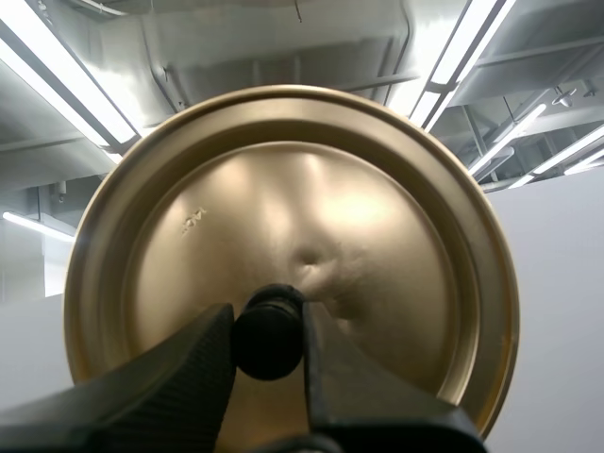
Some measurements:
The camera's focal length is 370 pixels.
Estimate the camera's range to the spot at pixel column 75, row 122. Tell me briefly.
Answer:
1.88 m or so.
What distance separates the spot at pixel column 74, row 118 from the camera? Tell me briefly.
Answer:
That's 1.85 m.
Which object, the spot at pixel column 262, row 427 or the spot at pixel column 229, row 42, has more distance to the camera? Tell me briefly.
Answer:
Farther: the spot at pixel column 229, row 42
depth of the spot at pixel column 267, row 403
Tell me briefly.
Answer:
It's about 0.15 m away.
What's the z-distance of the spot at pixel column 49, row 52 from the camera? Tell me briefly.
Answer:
1.46 m, roughly.
